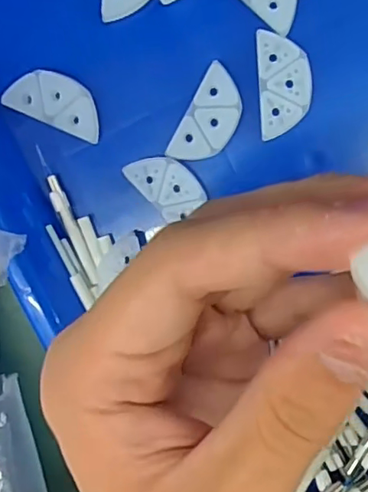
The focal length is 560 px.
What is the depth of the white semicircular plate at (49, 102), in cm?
21.8
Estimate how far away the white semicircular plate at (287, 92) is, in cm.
21.1
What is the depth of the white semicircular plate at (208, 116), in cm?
21.7
